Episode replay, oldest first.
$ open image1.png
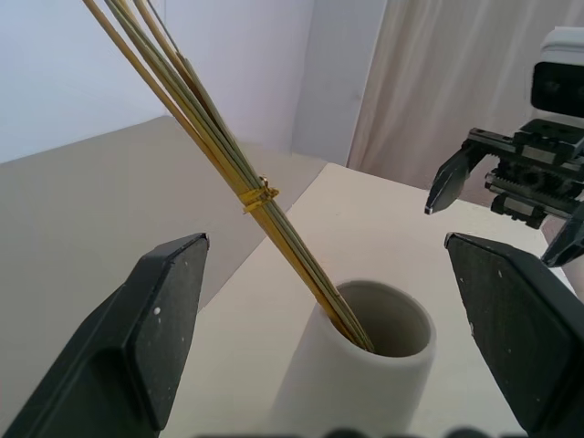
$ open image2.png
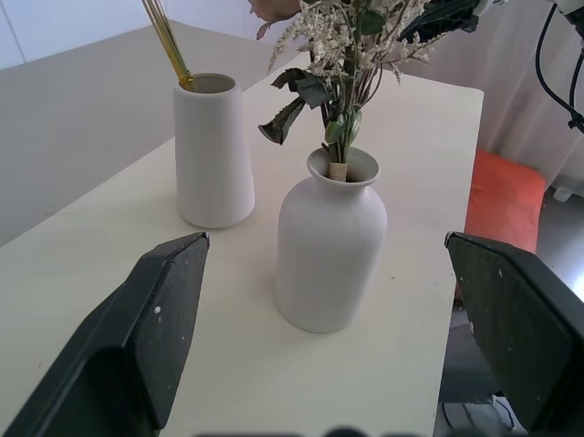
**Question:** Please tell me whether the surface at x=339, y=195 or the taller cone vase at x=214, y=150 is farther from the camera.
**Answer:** The taller cone vase at x=214, y=150

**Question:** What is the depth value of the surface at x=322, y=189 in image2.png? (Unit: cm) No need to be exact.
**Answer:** 23 cm

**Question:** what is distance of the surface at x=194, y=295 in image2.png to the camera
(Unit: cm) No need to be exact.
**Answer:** 9 cm

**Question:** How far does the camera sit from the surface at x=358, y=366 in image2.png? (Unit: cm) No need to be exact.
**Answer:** 27 cm

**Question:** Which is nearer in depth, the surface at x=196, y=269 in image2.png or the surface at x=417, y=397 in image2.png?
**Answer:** The surface at x=196, y=269 in image2.png

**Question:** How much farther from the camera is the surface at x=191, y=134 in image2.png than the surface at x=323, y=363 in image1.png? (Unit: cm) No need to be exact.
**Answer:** 15 cm

